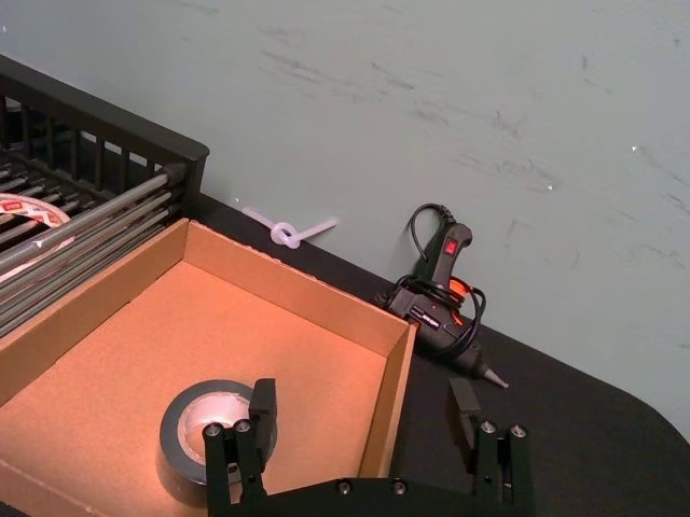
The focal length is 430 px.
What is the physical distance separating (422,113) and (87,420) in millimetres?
310

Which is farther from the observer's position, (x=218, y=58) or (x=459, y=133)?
(x=218, y=58)

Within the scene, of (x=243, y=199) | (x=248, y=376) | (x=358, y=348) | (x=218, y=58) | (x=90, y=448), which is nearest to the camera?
(x=90, y=448)

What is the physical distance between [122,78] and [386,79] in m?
0.264

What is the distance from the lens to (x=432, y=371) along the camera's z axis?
34.5cm

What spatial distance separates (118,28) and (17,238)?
0.221 metres

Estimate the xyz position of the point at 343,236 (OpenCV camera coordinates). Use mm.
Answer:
(-4, -28, 417)

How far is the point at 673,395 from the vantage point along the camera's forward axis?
1.305ft

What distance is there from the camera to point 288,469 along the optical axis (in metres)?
0.240

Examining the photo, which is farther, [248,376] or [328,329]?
[328,329]

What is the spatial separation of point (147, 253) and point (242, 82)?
0.182 meters

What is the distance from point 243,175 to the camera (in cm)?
42.0

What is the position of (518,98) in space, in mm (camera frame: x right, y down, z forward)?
(129, -126, 319)

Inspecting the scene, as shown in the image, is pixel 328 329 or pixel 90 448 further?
pixel 328 329

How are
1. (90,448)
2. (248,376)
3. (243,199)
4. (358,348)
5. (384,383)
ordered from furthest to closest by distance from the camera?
(243,199) → (358,348) → (384,383) → (248,376) → (90,448)

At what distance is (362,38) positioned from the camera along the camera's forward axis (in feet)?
1.085

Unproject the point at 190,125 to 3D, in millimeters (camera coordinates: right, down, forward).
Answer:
(-154, -136, 413)

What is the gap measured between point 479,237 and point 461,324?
0.266 feet

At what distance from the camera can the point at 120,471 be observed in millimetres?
210

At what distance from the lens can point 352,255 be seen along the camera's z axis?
0.425m

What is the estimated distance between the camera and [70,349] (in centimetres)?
25.3

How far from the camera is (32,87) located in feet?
1.042

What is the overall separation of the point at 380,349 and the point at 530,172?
0.613ft
